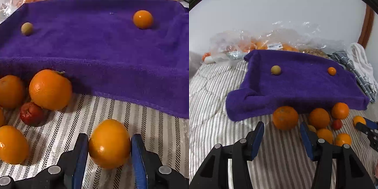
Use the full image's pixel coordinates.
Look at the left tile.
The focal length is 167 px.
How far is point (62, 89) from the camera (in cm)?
14.1
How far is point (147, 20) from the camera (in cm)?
22.7
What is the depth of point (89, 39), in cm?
23.0
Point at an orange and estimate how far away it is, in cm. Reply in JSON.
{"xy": [110, 144], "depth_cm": 10.8}
